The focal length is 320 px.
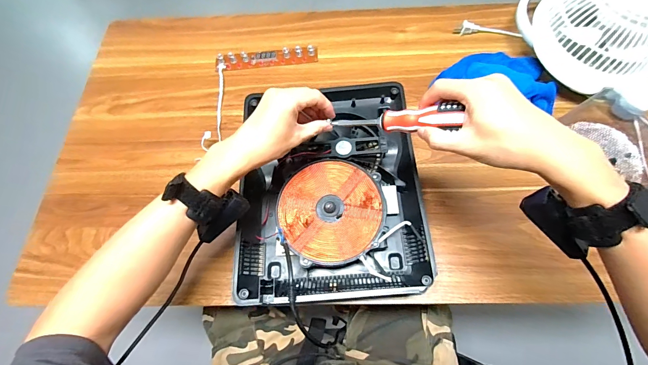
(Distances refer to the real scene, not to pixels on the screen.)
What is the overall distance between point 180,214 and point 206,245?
0.552 feet

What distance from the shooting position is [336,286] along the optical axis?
0.471m

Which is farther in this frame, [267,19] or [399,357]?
[267,19]

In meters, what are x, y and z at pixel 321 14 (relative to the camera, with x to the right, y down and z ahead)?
(-0.005, -0.371, 0.713)

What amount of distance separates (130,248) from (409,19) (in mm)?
658

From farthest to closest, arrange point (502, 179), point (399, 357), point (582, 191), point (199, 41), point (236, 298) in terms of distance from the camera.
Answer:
point (199, 41) → point (399, 357) → point (502, 179) → point (236, 298) → point (582, 191)

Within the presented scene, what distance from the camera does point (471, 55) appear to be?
0.613m

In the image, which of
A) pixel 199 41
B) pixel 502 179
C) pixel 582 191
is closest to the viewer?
pixel 582 191

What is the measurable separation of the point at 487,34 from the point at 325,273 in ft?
1.869

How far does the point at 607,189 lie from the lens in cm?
25.0

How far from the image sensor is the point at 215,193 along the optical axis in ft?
1.218

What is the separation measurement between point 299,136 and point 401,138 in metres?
0.199

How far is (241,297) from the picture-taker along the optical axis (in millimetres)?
441

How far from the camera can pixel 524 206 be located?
325 mm

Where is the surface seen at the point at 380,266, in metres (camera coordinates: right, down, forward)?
(0.081, 0.119, 0.459)

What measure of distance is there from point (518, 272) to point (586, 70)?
0.368 meters

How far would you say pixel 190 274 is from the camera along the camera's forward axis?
49.7 centimetres

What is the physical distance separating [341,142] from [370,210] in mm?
127

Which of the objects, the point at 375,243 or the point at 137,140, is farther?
the point at 137,140

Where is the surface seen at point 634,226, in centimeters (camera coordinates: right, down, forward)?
(23.7, 3.3, 23.6)

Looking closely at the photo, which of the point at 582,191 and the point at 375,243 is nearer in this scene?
the point at 582,191

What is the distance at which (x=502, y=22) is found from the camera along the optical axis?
638 millimetres

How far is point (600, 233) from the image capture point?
254 millimetres
